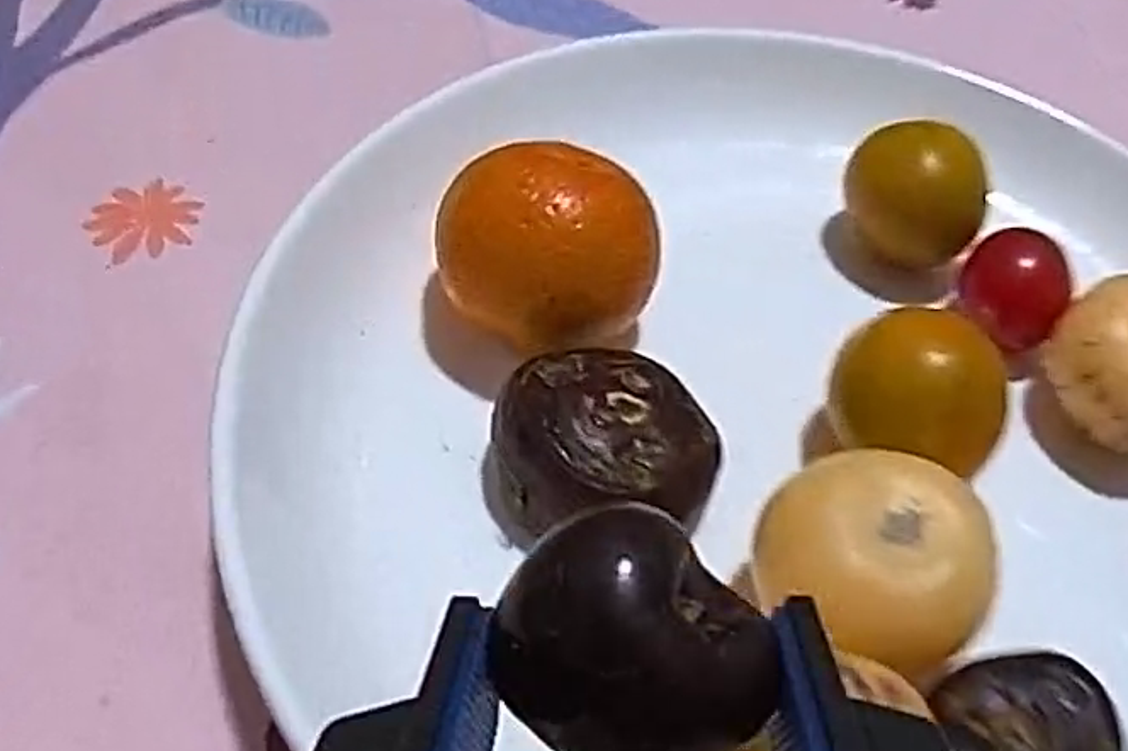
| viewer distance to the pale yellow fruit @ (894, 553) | 16.6 cm |
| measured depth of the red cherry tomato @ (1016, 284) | 23.1 cm |
